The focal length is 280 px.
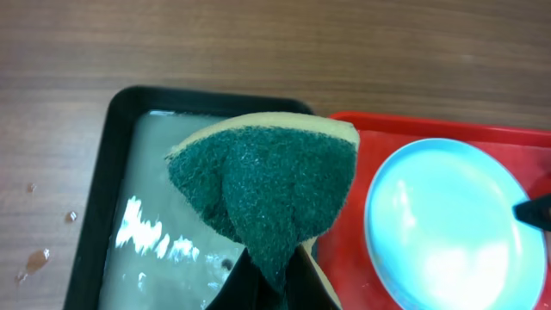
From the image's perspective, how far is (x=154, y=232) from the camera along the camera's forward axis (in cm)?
25.5

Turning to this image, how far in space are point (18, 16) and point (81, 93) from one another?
119mm

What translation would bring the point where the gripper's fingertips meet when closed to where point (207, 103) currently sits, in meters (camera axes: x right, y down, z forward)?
(-0.065, -0.084, 0.178)

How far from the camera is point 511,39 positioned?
1.217 feet

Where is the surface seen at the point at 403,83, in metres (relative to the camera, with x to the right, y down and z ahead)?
(0.153, -0.087, 0.334)

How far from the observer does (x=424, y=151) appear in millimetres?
303

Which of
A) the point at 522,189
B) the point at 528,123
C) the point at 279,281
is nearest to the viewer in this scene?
the point at 279,281

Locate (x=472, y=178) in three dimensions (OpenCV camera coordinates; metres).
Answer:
(0.213, 0.025, 0.301)

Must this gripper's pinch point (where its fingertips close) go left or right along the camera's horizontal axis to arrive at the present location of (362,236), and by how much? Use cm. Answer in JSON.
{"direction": "right", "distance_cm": 8.7}

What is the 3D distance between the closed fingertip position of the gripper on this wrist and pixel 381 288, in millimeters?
219

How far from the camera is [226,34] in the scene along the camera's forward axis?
32.5 cm

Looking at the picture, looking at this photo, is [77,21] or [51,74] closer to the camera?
[51,74]

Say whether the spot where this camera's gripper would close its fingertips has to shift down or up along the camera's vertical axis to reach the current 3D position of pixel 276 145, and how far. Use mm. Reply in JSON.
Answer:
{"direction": "up", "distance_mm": 36}

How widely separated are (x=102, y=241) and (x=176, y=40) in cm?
22.3

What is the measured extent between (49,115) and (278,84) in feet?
0.775

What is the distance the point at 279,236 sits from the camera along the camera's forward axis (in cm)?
7.6

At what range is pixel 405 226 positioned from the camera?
11.15 inches

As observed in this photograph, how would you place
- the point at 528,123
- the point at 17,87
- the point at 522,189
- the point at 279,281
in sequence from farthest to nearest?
the point at 528,123 → the point at 522,189 → the point at 17,87 → the point at 279,281

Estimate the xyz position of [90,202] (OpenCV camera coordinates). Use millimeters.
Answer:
(-147, 37, 220)

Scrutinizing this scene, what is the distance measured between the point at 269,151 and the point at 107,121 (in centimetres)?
21.7

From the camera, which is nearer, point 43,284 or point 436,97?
point 43,284

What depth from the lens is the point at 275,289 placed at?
78mm

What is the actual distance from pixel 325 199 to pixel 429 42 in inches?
14.48

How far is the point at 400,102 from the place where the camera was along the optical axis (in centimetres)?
32.6

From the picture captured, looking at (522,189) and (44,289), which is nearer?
(44,289)

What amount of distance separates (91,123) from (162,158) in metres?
0.082

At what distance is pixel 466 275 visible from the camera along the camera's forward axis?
0.274m
